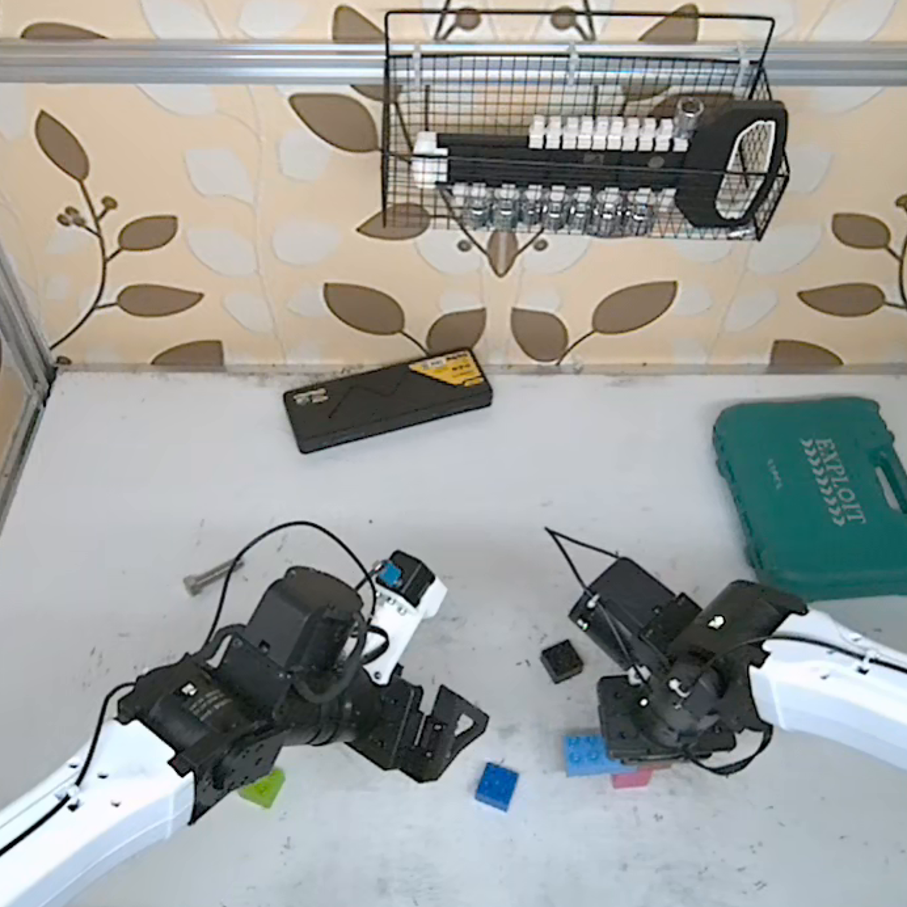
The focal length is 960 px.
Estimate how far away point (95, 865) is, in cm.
50.5
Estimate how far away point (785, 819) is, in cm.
87.3
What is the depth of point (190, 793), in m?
0.543
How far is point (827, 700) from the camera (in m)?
0.548
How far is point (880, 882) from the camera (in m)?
0.848
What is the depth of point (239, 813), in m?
0.886
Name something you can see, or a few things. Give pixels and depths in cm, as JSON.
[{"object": "black yellow tool case", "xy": [346, 406], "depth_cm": 116.9}, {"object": "dark blue lego brick", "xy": [494, 785], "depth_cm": 87.8}, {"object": "green plastic tool case", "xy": [823, 494], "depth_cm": 104.0}, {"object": "black lego brick", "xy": [560, 663], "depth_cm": 95.0}]
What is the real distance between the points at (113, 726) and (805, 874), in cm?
62.2
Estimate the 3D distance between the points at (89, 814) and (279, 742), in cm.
12.6
